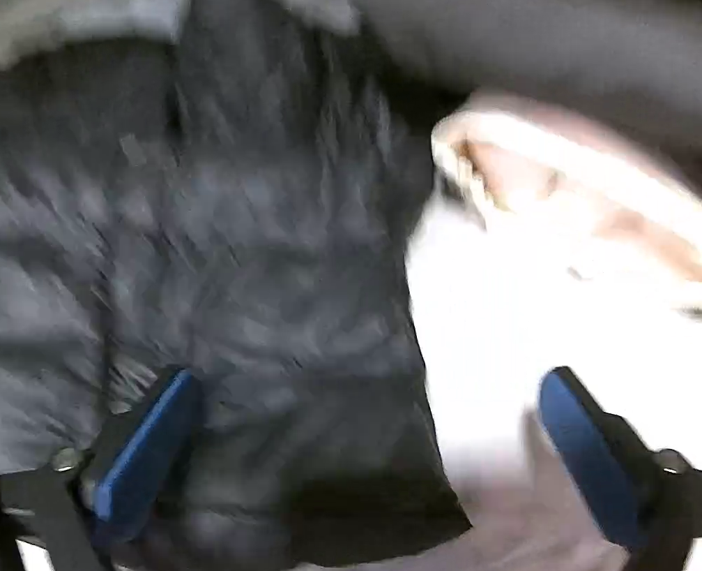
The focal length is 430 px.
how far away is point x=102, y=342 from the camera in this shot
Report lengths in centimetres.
Roughly 13.8 centimeters.

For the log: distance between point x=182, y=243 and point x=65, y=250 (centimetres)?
Just about 6.0 centimeters.

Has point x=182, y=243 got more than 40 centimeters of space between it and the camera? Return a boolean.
false

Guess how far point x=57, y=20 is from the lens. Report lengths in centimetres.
Close to 41.0 centimeters.

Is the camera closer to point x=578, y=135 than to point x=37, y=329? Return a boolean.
false

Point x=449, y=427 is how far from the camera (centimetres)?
15.1 centimeters.

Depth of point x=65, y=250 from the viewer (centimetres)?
Its depth is about 16.9 centimeters.

